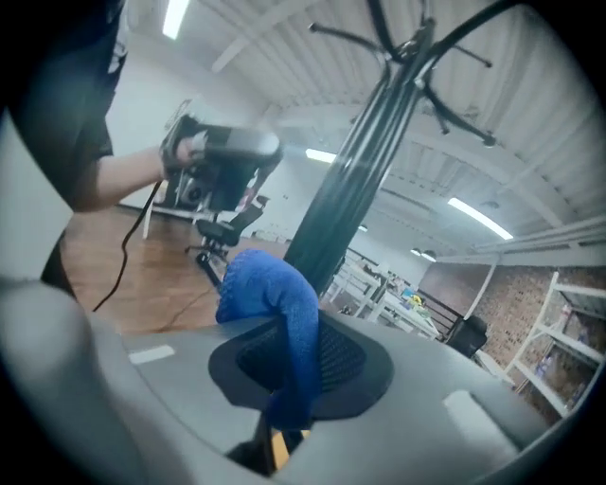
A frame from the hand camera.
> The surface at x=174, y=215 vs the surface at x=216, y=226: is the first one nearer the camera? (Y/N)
N
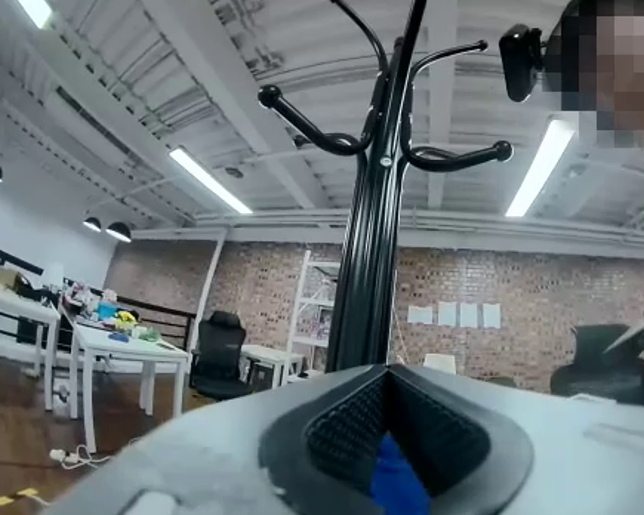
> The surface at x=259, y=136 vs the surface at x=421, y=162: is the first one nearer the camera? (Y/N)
N
